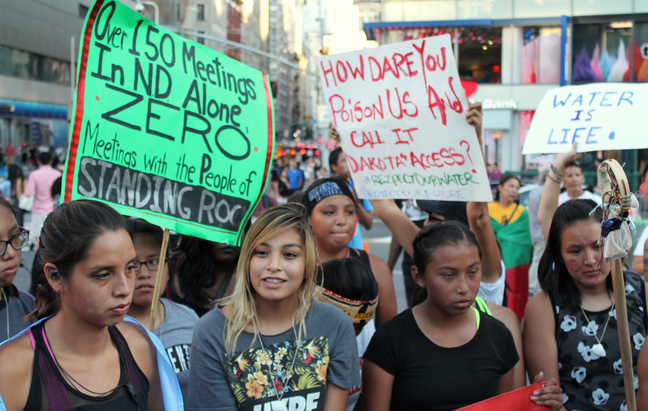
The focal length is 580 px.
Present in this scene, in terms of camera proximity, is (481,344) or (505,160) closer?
(481,344)

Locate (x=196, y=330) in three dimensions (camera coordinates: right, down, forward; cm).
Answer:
(-52, 51, 238)

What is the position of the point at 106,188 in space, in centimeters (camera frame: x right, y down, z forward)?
(-114, -9, 304)

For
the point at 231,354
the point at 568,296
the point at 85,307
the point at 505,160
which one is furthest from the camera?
the point at 505,160

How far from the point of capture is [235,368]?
2.28m

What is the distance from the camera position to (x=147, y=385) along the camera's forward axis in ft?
6.85

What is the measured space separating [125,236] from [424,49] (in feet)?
7.69

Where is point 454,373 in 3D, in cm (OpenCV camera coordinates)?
(55, 71, 243)

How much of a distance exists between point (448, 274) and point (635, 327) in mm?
885

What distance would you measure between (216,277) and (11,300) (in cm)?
126

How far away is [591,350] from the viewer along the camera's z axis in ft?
8.47

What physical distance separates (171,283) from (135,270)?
0.70 metres

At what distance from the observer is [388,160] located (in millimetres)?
3807

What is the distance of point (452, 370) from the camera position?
2.44m

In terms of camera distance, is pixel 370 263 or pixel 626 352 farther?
pixel 370 263

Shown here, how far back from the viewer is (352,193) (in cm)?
401

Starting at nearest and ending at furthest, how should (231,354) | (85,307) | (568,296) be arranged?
1. (85,307)
2. (231,354)
3. (568,296)

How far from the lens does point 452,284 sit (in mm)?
2521

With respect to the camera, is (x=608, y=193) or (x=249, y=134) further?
(x=249, y=134)

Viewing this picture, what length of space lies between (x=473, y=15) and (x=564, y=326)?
24.8m

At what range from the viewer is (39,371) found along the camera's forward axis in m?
1.81

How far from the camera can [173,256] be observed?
396 cm

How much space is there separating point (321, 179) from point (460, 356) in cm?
184
